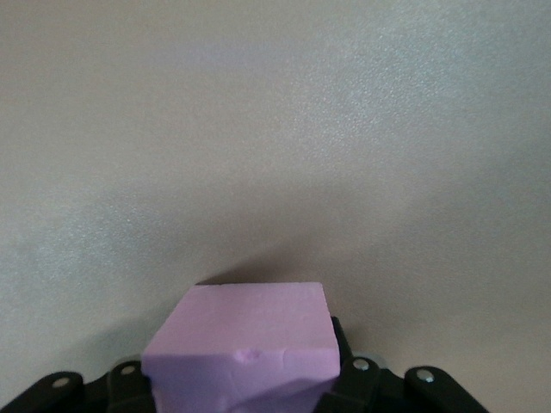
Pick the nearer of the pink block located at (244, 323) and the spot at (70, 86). Closer: the pink block located at (244, 323)
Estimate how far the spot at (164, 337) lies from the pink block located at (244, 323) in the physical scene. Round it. They're about 0.03 m apart.
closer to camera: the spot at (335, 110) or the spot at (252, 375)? It's the spot at (252, 375).
